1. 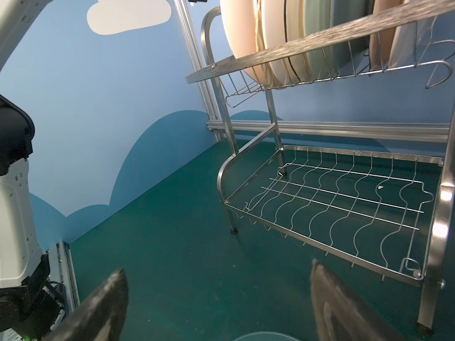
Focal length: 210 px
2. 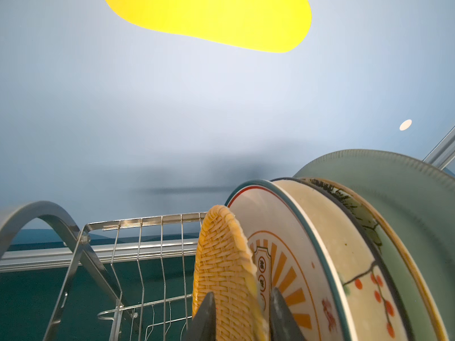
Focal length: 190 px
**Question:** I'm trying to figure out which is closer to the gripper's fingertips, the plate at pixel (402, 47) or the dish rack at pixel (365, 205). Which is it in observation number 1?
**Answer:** The plate.

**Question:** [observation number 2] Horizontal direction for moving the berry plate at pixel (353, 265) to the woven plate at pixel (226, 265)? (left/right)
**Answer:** Left.

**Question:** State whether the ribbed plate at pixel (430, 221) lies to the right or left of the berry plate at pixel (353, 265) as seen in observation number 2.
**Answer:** Right.

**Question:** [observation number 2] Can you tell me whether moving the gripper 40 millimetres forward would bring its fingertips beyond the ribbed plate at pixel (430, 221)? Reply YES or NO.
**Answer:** YES.

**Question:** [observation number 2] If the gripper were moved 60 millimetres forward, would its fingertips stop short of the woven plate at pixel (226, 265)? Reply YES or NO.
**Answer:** NO.

